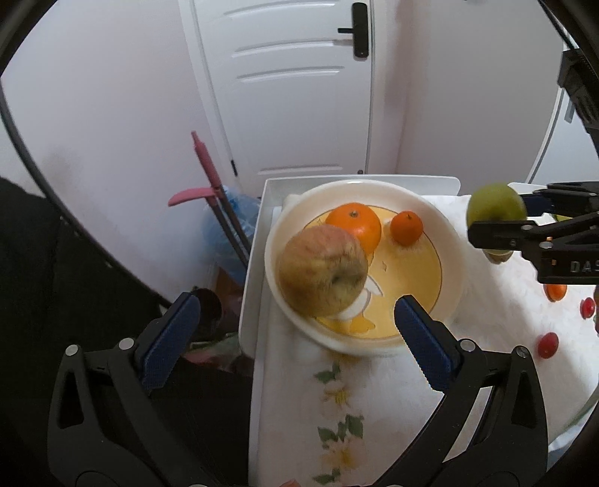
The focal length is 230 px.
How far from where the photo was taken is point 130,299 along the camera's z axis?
1.008ft

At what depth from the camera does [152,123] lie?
58.6 centimetres

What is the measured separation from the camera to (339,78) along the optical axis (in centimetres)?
85.6

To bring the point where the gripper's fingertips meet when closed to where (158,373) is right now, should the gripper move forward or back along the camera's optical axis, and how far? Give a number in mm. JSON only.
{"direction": "back", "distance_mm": 70}

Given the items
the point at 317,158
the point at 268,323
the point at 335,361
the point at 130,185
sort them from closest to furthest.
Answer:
the point at 335,361 → the point at 268,323 → the point at 130,185 → the point at 317,158

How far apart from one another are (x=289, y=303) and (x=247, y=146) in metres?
1.121

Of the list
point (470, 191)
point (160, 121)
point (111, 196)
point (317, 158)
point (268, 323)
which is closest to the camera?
point (268, 323)

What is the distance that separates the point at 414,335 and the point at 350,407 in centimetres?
11.0

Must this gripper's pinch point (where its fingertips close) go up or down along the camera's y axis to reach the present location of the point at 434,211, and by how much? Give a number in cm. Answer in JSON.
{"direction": "up", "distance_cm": 5.5}

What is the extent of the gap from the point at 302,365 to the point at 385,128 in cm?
115.6

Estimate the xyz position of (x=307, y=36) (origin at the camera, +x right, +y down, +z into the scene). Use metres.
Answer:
(0.036, -0.805, 0.708)

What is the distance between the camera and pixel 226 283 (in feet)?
3.393

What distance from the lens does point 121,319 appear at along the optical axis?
0.270m

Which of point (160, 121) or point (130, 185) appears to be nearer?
point (130, 185)

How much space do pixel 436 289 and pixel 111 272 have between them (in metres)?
0.443

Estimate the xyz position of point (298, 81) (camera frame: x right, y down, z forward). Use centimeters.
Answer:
(0.0, -65.9, 87.8)

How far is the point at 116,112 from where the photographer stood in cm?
41.7

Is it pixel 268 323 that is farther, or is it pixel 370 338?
pixel 268 323

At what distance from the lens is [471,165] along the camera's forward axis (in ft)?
1.769

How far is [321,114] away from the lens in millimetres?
1001

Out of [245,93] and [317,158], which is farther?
[317,158]

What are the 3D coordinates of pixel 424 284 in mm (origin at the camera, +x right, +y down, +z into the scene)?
(123, 54, 197)

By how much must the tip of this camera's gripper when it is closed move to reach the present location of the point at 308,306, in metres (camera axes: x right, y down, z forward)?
(0.007, 0.018, 0.022)

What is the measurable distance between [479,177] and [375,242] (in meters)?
0.571

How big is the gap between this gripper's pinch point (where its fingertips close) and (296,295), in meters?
0.023

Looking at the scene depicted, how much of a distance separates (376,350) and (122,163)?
0.689 meters

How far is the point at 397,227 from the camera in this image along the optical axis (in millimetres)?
219
